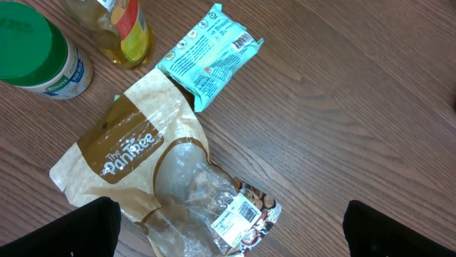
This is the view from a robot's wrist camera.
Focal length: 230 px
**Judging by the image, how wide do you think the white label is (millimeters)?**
~49 mm

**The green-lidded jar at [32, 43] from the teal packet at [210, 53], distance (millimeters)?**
~165 mm

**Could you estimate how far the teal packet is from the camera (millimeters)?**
~274 mm

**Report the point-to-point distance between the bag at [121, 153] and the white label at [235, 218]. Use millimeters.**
~137 mm

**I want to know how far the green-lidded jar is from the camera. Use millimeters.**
~189 mm

